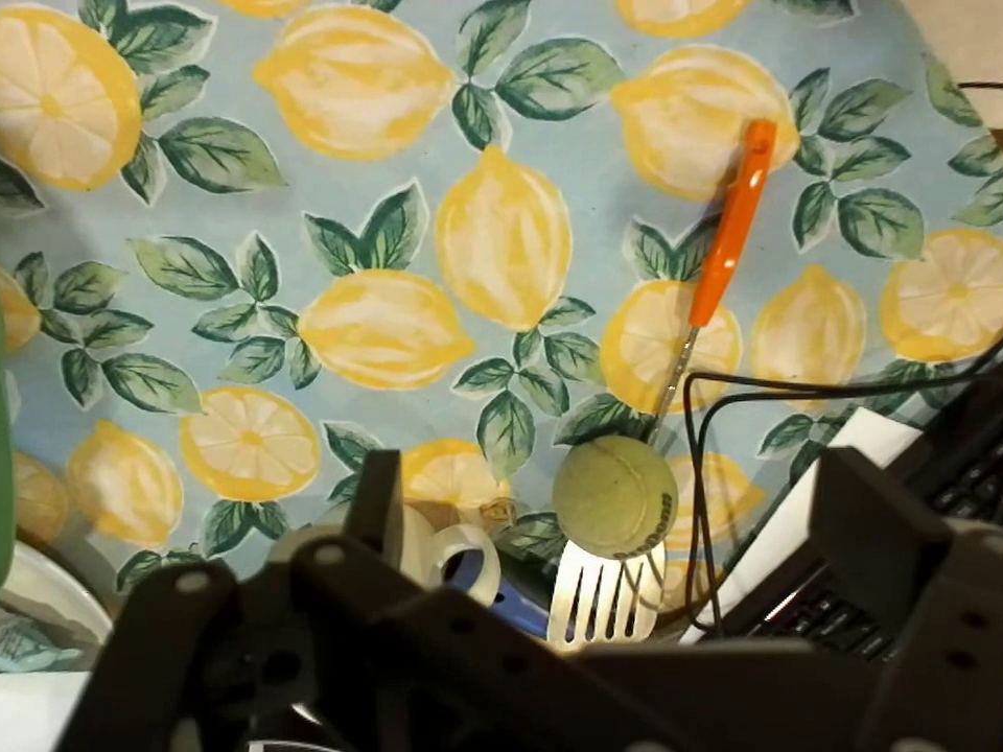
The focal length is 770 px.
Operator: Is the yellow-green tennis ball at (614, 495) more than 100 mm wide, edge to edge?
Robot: no
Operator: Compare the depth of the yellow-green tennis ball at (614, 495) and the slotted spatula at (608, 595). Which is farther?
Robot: the slotted spatula
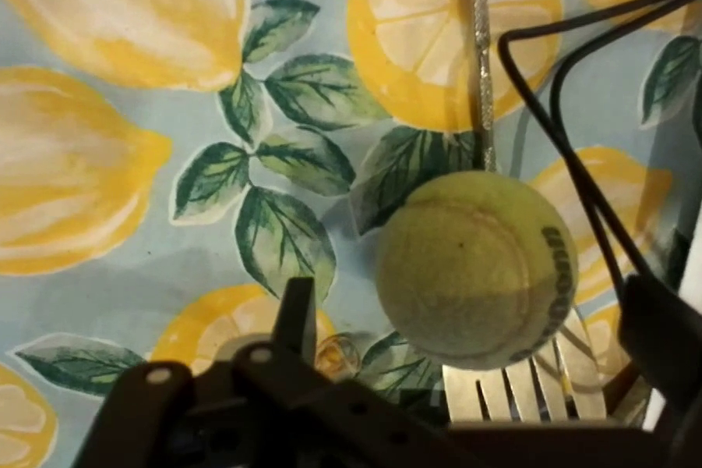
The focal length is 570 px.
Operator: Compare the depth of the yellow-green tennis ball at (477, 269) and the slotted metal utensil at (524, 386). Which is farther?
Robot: the slotted metal utensil
